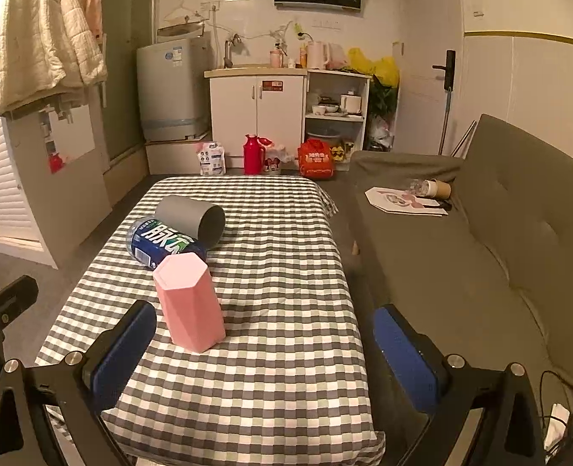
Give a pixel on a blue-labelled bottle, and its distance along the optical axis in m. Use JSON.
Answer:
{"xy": [163, 242], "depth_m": 0.300}

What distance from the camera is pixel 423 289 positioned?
0.605m

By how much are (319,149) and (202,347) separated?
1732 mm

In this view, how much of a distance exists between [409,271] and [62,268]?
1.508 metres

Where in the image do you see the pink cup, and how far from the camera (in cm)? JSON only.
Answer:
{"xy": [190, 301], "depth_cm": 21.2}

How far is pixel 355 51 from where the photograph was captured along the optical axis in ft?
5.684

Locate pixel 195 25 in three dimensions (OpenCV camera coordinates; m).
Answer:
(-0.730, -1.761, 1.585)

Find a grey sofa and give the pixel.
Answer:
(519, 240)

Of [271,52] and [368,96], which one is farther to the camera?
[368,96]

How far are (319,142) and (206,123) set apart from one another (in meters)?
0.909

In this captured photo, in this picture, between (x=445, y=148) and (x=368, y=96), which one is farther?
(x=368, y=96)

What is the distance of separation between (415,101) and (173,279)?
199.5 centimetres

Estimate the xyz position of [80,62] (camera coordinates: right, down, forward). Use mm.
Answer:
(-875, -745, 676)

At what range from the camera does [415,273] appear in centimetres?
65.8

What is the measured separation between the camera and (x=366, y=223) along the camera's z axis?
2.878 feet

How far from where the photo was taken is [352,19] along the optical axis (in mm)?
1607

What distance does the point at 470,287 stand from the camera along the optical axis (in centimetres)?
60.4

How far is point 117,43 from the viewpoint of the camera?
1159 mm

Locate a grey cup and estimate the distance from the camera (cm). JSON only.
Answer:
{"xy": [191, 219], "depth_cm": 35.4}

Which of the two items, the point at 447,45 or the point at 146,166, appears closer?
the point at 447,45

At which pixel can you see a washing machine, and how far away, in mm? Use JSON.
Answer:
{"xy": [173, 87], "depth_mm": 1536}

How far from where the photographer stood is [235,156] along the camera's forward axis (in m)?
1.963
